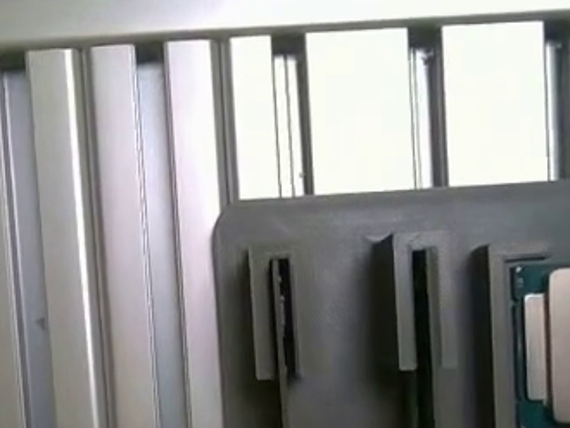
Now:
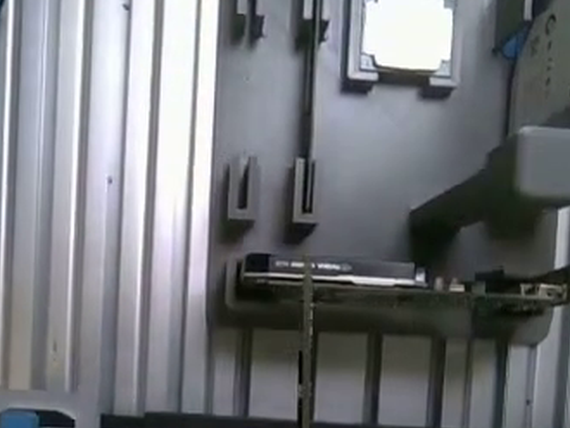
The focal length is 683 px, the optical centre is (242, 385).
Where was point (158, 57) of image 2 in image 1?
[111, 427]
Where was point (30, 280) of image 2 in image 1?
out of view
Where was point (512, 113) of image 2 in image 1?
out of view
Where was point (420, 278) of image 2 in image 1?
out of view
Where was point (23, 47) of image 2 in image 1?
out of view
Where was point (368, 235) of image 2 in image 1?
out of view
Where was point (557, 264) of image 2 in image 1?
out of view
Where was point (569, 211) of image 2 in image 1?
out of view
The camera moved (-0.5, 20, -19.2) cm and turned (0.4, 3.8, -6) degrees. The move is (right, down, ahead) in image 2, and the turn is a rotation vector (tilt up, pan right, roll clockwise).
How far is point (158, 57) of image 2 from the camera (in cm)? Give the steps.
Match in image 1: (111, 427)
Lens distortion: small
With the camera's turn undone = (111, 427) rotated by (-0.4, -3.8, 6) degrees = (59, 416)
Parallax in y = 416 - 57 = 359 px
Pixels from centre = 416 - 385 = 31 px
Depth = (focal length * move down - pixels from centre * move ahead) / parallax = (683 * 20 - 31 * (-19.2)) / 359 = (13660 - (-595.2)) / 359 = 14255.2 / 359 = 39.7 cm
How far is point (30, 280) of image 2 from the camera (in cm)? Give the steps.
Match in image 1: out of view, so can't triangulate
Depth ~ 39.3 cm
